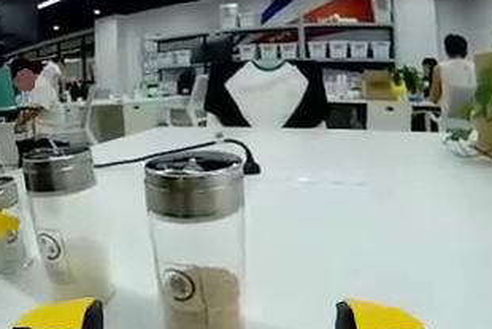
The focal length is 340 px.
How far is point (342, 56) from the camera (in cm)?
455.7
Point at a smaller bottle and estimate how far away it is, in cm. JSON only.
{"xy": [69, 218], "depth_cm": 21.0}
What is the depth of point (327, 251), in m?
0.308
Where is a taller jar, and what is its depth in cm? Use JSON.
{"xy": [192, 189], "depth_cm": 15.7}
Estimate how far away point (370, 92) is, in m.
2.585
